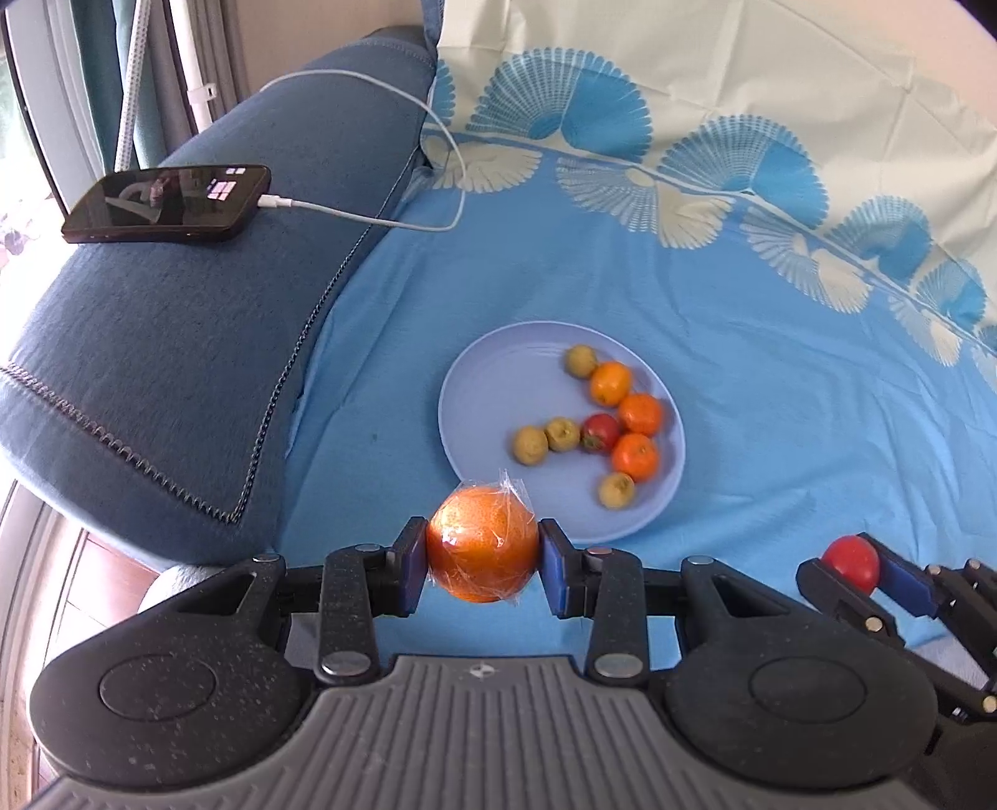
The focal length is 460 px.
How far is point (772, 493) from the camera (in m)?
0.342
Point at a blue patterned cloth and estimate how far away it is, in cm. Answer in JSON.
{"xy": [829, 369], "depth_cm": 44.3}
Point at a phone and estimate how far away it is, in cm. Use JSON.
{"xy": [185, 204], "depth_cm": 23.2}
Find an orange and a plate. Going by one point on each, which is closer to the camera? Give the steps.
Orange: pixel (483, 538), depth ≈ 12.2 cm
Plate: pixel (510, 381), depth ≈ 37.6 cm
Depths: 12.2 < 37.6
Answer: orange
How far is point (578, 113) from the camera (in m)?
0.532
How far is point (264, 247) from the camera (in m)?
0.272
